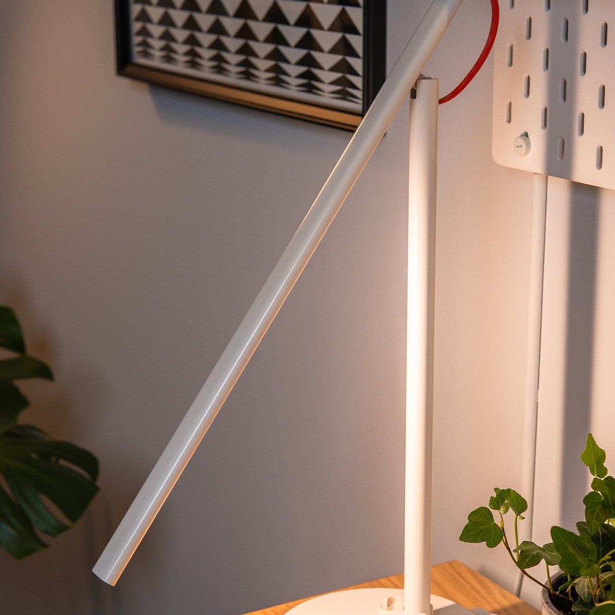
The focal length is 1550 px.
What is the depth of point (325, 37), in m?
1.366
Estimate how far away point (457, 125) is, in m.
1.256
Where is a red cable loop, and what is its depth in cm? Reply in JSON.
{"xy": [488, 41], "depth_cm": 108.2}
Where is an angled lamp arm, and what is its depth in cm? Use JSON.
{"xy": [278, 284], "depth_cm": 105.3}
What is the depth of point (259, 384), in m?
1.594
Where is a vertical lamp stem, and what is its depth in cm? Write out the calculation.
Position in the image: (420, 350)
Edges: (416, 611), (424, 81)
Size in pixels = √((424 − 416)² + (611 − 81)²) = 530 px
Actual size ≈ 38.4 cm
Depth = focal length × actual size ÷ size in pixels = 1550 × 38.4 ÷ 530 = 112.3 cm
